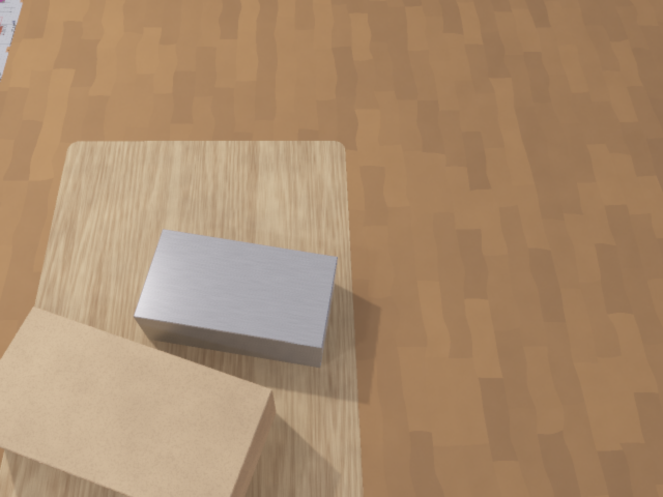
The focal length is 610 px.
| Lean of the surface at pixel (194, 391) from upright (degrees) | 90 |
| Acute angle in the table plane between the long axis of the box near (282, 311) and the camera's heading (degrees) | 85 |
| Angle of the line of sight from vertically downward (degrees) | 28 |
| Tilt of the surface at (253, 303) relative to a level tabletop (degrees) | 0 |
